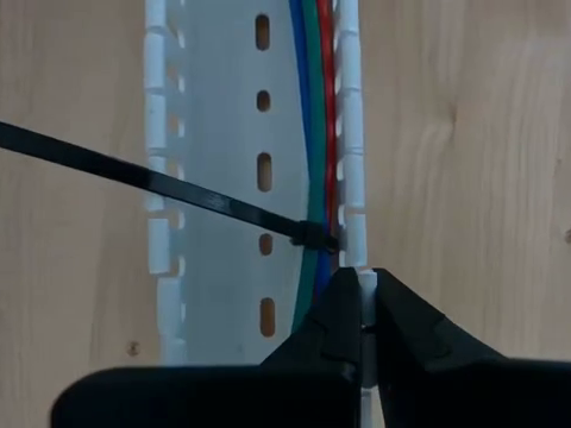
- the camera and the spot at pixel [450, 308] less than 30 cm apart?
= yes
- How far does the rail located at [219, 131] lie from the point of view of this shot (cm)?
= 15.0
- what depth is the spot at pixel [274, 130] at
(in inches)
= 5.9
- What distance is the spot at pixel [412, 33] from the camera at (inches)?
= 6.3
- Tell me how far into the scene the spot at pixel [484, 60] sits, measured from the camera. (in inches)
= 6.2
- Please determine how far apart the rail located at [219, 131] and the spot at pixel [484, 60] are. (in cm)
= 11.6
